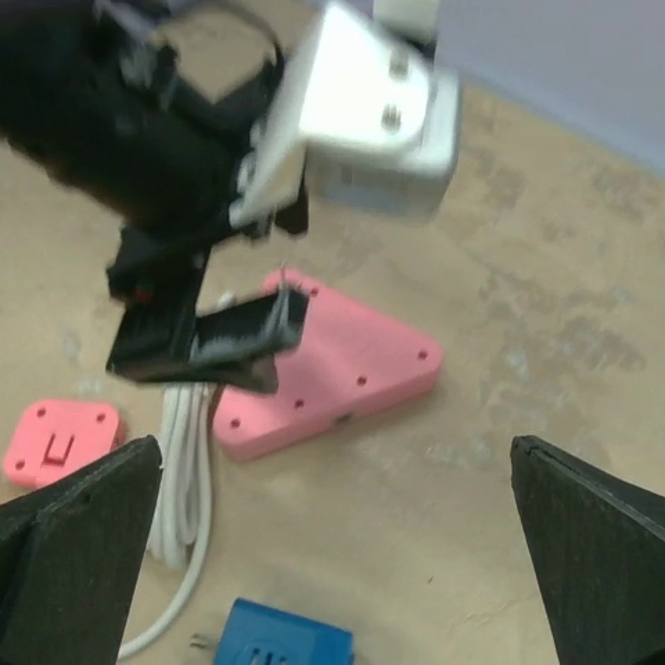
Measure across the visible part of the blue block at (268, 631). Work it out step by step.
Real span ≈ 5.7 cm
Opposite edges: (223, 631), (348, 631)
Span in pixels = 348 - 223 = 125 px
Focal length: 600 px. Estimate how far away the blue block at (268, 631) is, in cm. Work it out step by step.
Depth = focal length × real span / span in pixels = 600 × 5.7 / 125 = 27.4 cm
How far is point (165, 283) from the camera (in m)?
0.238
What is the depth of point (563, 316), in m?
0.440
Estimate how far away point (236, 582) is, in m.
0.343
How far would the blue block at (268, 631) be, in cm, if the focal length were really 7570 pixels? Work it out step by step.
Depth = focal length × real span / span in pixels = 7570 × 5.7 / 125 = 345.2 cm
